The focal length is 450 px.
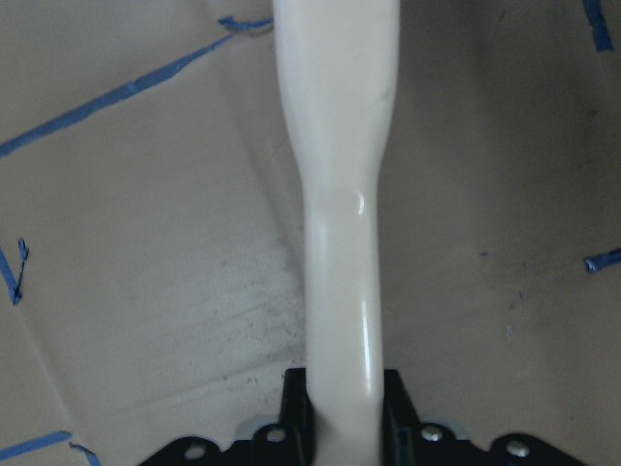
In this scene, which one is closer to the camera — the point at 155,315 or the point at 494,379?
the point at 494,379

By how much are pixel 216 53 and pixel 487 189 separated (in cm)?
22.1

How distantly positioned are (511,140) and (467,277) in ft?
0.34

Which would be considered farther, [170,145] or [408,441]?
[170,145]

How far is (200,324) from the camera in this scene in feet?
1.21

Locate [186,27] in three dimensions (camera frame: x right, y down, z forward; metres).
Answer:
(-0.093, -0.153, 0.333)

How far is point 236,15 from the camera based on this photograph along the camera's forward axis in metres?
0.33

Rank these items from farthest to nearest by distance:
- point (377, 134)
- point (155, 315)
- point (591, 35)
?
1. point (155, 315)
2. point (591, 35)
3. point (377, 134)

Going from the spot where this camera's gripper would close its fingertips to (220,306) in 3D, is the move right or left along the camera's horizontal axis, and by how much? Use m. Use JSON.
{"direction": "left", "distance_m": 0.087}

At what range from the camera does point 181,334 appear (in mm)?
372

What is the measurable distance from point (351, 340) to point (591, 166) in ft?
0.87

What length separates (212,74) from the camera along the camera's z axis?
33.5cm

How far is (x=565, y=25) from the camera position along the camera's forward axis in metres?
0.30

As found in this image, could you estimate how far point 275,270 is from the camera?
1.158 ft

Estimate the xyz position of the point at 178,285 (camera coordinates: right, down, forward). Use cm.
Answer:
(-11.0, 4.1, 36.5)

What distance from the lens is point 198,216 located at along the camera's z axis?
0.35m

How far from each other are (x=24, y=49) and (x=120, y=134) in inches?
4.00

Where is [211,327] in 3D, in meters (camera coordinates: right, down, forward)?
(-0.083, 0.076, 0.367)

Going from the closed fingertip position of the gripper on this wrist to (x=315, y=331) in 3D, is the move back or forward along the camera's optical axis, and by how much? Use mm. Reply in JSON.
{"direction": "back", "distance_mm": 21}

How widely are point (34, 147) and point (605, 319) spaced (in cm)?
45.9

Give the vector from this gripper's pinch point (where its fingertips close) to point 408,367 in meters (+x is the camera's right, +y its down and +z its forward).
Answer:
(0.063, 0.046, 0.191)

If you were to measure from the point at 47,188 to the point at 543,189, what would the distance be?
0.38 metres

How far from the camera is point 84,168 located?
359mm

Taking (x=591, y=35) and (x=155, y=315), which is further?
(x=155, y=315)

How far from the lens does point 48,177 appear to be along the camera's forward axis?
0.36m

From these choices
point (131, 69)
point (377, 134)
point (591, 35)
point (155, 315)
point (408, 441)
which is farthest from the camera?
point (155, 315)

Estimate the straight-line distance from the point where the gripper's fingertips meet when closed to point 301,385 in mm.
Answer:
26
